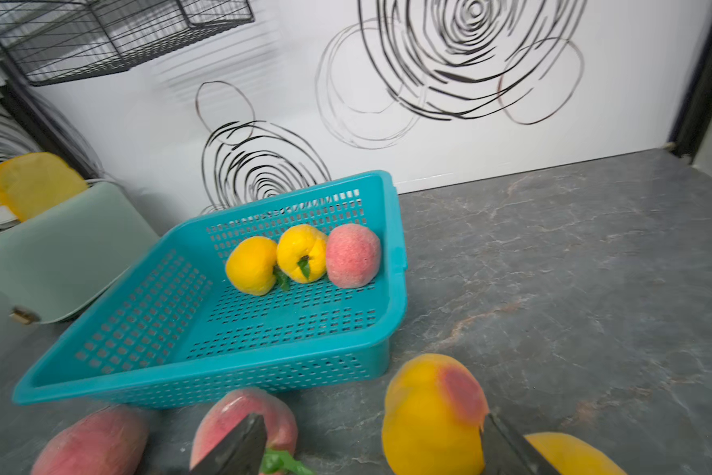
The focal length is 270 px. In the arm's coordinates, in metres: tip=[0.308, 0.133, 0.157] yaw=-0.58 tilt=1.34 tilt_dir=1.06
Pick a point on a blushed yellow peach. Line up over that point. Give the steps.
Blushed yellow peach: pixel (430, 419)
Spot straight below the gripper: (426, 469)
Error right in the image ≈ 0.007 m
Error up in the image ≈ 0.020 m
Image right, in the arm's axes = (cos(yaw), sin(yaw)) = (cos(-0.58), sin(-0.58)) = (0.836, -0.548)
Image up, in the arm's axes = (-sin(yaw), cos(yaw)) = (0.548, 0.836)
Move = error right × image right + error up × image up = 0.007 × (0.836, -0.548) + 0.020 × (0.548, 0.836) = (0.017, 0.013) m
New position = tip + move = (0.308, 0.133) + (0.017, 0.013) = (0.325, 0.146) m
Length of the move = √(0.017² + 0.013²) = 0.021 m
Lined up before the move (within 0.02 m)? 0.021 ≥ 0.02, so no
